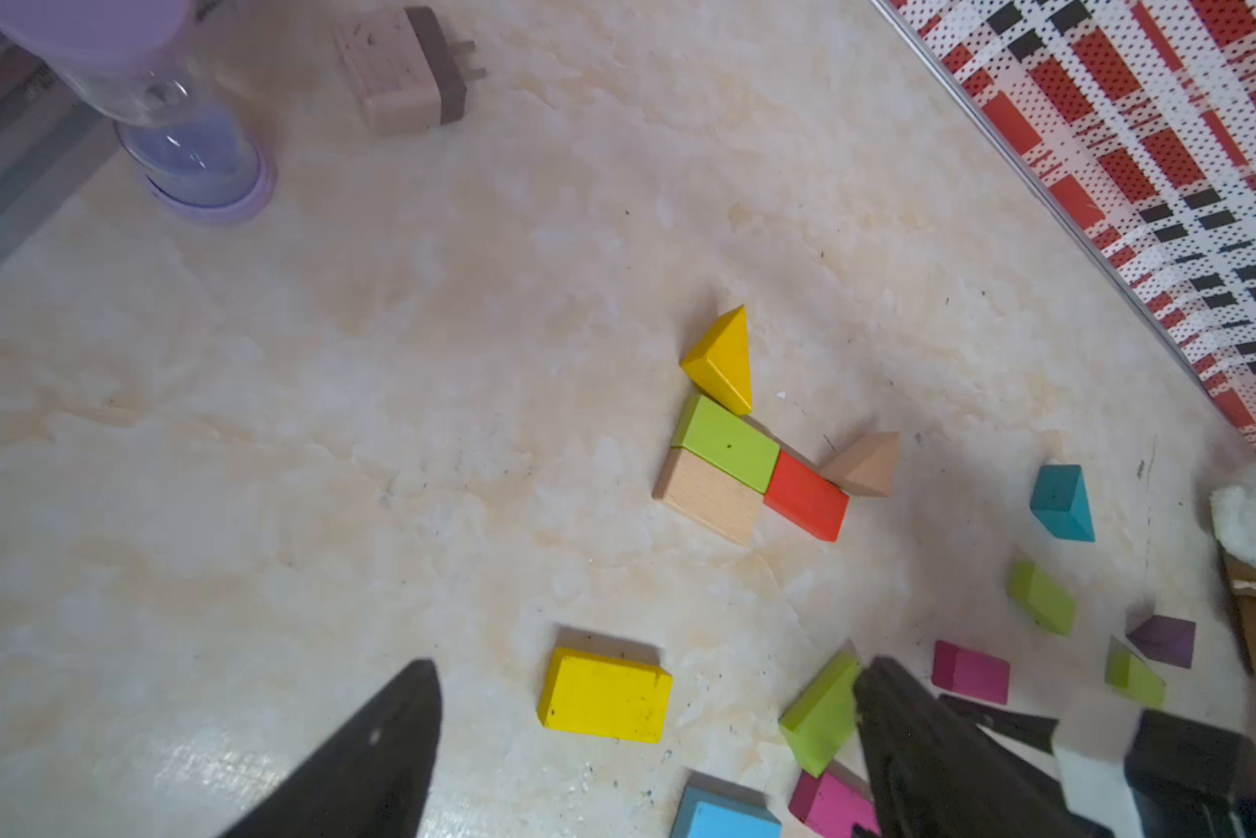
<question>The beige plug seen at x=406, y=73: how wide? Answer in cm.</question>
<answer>Probably around 4.7cm.</answer>
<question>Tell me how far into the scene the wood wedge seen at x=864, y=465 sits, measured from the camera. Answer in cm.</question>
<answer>The depth is 31.3cm.</answer>
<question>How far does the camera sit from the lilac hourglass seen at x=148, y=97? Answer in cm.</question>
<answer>Approximately 15.1cm.</answer>
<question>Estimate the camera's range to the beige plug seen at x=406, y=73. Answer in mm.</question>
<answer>226mm or so.</answer>
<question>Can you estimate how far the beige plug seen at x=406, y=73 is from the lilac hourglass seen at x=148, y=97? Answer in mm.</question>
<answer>I'd say 99mm.</answer>
